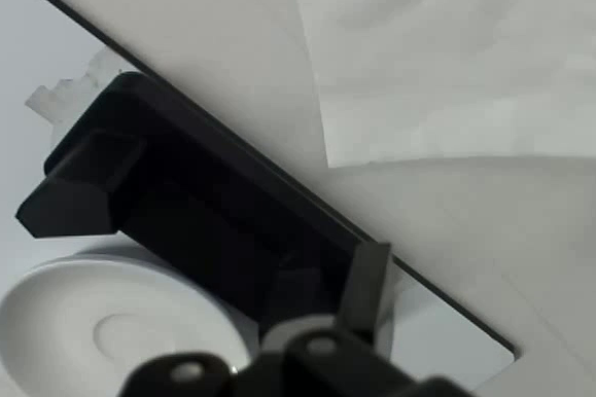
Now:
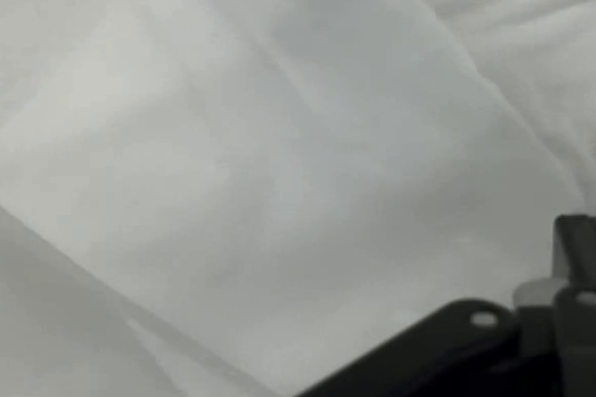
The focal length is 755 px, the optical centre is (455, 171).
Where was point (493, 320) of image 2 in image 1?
on the gripper
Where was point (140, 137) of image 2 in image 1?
out of view
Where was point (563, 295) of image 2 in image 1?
on the gripper
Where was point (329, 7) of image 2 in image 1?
out of view
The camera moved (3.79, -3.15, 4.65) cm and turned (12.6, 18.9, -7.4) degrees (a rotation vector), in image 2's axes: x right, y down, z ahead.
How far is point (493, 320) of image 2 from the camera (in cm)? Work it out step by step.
Same point in image 1: it moves with the camera, so can't triangulate
Estimated depth ~ 12.0 cm
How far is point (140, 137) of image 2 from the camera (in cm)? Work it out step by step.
Same point in image 1: out of view, so can't triangulate
Estimated depth ~ 22.1 cm
